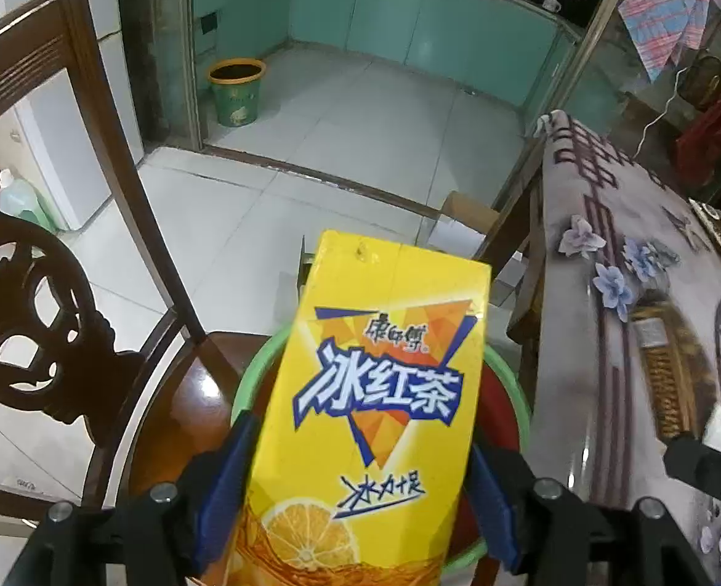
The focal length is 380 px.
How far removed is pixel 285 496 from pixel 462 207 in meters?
1.18

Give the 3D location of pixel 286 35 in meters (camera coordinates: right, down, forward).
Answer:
(-0.497, -1.783, 2.137)

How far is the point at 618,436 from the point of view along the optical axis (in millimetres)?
223

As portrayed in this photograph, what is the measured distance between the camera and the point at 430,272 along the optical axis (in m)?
0.11

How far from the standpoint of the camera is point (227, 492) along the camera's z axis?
0.258 feet

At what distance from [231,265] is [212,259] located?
0.07 meters

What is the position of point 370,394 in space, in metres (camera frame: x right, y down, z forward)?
(0.003, 0.026, 0.096)

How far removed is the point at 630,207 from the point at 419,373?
0.49 meters

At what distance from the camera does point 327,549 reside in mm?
78

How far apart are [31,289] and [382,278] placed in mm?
331

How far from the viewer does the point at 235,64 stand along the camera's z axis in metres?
1.48

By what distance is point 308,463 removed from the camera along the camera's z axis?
8.8 centimetres

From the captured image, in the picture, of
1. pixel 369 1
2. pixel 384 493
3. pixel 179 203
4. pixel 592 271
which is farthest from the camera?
pixel 369 1

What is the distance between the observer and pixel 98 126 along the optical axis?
10.50 inches

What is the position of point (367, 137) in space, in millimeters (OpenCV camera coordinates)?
(32, -717, 1640)

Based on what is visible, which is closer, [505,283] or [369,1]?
[505,283]

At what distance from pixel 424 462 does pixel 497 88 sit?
2592 mm

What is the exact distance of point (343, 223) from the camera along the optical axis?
4.284ft

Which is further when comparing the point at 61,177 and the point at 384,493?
the point at 61,177

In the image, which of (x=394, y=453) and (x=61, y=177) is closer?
(x=394, y=453)

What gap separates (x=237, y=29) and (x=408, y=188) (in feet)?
4.24

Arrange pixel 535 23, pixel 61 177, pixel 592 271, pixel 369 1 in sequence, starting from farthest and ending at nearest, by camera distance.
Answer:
pixel 369 1
pixel 535 23
pixel 61 177
pixel 592 271

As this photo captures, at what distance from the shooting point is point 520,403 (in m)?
0.29
